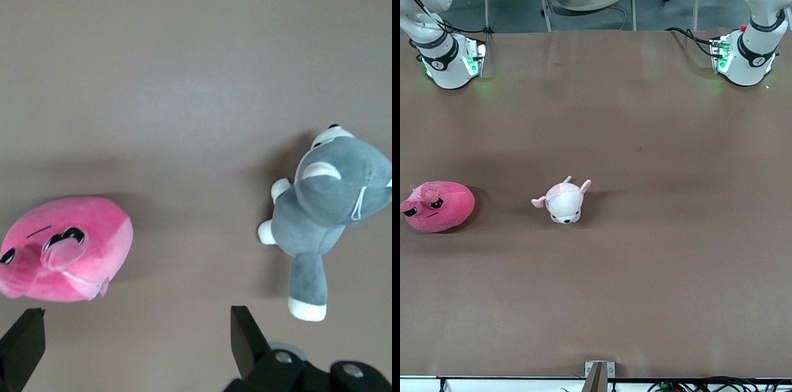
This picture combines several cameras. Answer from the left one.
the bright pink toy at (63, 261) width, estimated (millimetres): 163
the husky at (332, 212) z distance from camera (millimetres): 394
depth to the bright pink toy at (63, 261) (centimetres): 33.4
